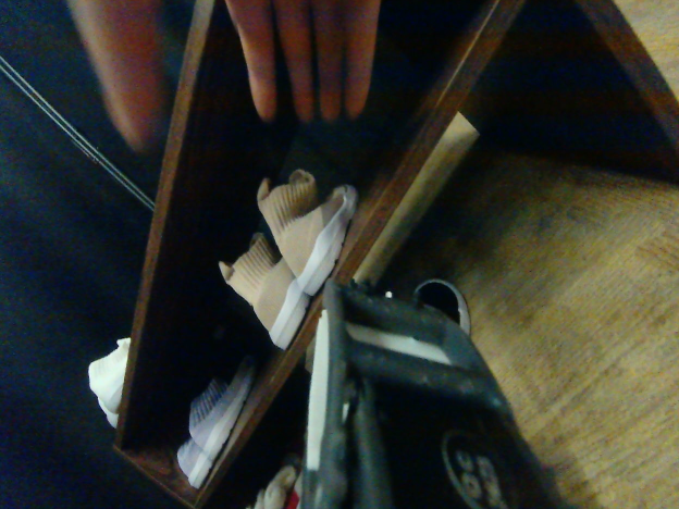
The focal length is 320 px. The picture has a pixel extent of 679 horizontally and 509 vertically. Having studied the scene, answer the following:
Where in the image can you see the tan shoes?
(296,260)

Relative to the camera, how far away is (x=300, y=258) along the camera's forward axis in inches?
7.86

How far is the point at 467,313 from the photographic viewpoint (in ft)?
0.888

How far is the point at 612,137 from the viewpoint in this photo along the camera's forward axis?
188 millimetres

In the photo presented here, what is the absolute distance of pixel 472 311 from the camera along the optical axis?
269 millimetres

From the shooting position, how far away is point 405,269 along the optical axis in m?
0.403

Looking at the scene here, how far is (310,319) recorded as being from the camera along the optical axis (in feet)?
0.684

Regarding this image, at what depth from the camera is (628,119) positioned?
163mm

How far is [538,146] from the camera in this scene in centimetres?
28.9
